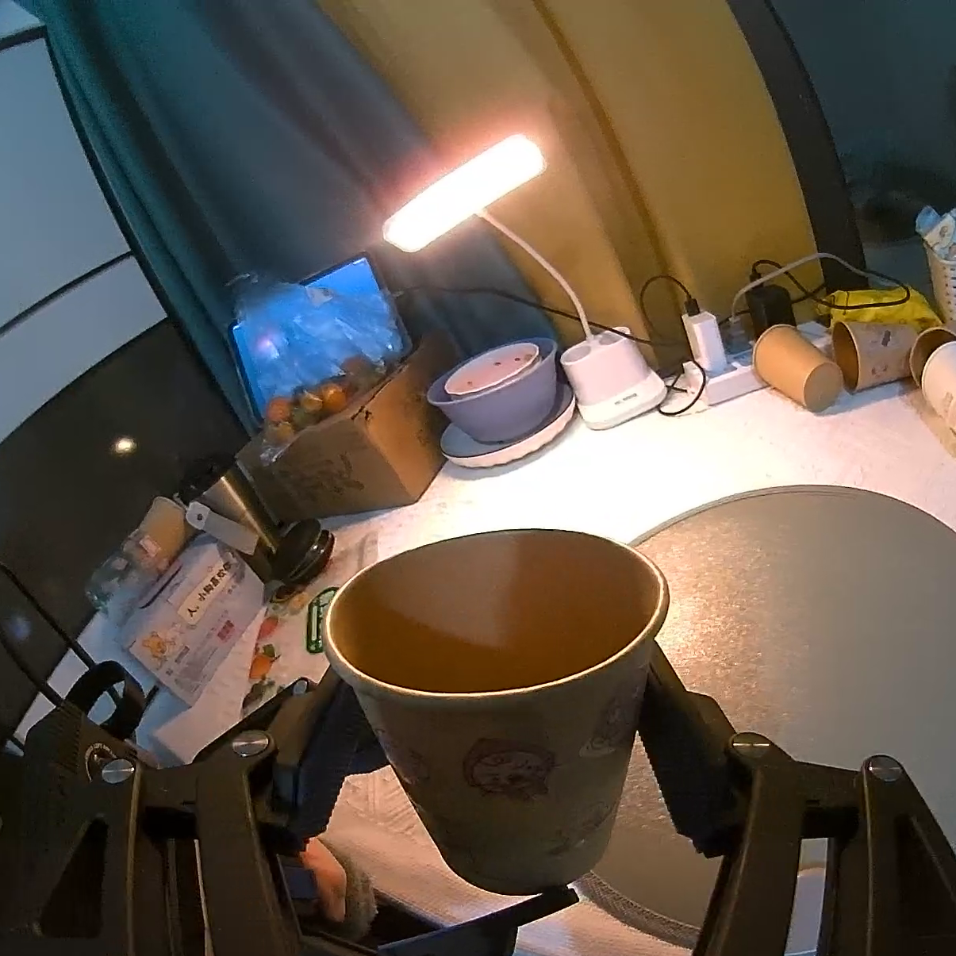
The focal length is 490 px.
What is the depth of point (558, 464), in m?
0.519
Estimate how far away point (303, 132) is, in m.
0.463
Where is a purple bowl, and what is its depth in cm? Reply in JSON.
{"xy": [503, 413], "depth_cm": 53.7}
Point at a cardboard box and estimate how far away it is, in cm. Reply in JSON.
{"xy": [370, 456], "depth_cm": 54.3}
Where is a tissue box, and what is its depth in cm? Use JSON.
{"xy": [198, 610], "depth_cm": 46.6}
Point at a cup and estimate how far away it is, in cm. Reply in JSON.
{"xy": [494, 657], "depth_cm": 13.0}
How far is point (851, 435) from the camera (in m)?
0.343
